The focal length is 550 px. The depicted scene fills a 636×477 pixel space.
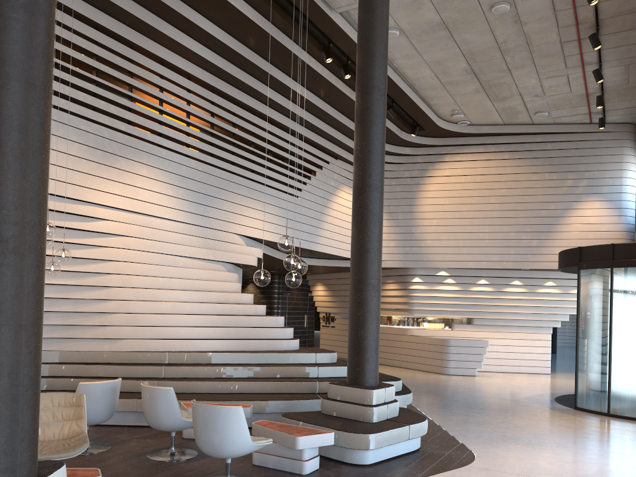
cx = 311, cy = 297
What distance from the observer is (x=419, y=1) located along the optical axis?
8043 mm

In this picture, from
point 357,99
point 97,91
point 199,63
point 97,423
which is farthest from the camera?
point 199,63

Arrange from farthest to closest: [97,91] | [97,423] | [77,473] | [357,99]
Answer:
[97,91] → [357,99] → [97,423] → [77,473]

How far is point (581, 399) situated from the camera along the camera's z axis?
30.2 feet

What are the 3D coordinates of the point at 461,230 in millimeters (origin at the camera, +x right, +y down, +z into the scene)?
(3766, -1703, 13792)

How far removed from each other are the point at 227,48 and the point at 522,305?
10.4 metres

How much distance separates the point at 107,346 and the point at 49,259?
4.57ft

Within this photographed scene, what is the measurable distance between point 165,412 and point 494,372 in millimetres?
11117

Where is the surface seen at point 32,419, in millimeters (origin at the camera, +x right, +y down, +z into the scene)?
(-1360, 594, 2668)

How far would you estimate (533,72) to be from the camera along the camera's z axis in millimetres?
10308

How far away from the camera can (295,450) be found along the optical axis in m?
5.32

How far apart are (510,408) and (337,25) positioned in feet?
22.3

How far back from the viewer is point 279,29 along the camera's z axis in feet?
28.2

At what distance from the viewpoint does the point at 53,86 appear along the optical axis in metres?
6.04

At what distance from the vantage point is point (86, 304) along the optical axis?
7450 millimetres

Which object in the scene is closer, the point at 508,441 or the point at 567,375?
the point at 508,441

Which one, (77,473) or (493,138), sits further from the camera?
(493,138)

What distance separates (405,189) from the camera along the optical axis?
14.2 metres

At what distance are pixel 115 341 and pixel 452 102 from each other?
28.4ft

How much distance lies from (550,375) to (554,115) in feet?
21.5

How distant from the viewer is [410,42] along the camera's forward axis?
30.5 feet

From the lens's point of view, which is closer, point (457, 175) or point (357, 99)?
point (357, 99)

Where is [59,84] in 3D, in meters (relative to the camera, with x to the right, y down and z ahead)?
(-3.09, -2.62, 6.70)
